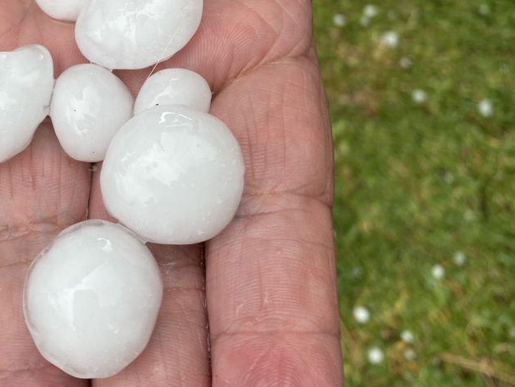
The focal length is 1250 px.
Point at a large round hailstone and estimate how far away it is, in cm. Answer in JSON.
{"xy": [93, 298], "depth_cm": 24.6}
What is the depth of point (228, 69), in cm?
27.8
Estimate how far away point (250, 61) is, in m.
0.276
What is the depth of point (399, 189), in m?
0.399
